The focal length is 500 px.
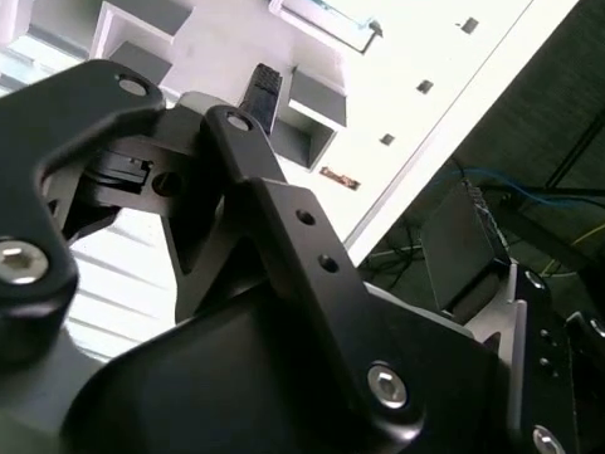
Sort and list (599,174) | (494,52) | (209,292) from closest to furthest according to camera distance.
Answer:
(209,292) → (494,52) → (599,174)

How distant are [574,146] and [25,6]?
4.272 ft

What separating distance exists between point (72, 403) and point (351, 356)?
0.04m

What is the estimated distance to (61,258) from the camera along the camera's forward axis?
0.212 ft

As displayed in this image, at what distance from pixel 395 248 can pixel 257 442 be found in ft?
4.63

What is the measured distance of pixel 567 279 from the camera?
144.7 cm

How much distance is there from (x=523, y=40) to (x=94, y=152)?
0.836 feet

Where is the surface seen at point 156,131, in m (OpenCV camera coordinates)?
(-0.030, -0.020, 0.104)

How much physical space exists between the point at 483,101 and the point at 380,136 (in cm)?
6.4

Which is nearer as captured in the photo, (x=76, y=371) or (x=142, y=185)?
(x=76, y=371)

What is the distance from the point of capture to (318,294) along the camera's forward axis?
7.6 cm

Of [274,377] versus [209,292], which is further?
[209,292]

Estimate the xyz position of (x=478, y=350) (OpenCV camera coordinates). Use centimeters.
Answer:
(3.5, 2.4, 9.5)

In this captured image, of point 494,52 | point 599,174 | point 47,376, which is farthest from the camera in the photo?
point 599,174

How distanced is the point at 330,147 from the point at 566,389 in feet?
0.64

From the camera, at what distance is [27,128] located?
8.0 cm

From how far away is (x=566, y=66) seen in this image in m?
1.08

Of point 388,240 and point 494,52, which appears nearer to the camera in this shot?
point 494,52

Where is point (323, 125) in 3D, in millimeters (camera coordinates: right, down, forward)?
(12, -57, 283)

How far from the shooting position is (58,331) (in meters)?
0.07

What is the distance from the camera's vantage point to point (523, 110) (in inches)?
45.31

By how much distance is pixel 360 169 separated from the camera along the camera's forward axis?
1.073 ft

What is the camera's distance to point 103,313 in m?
0.43
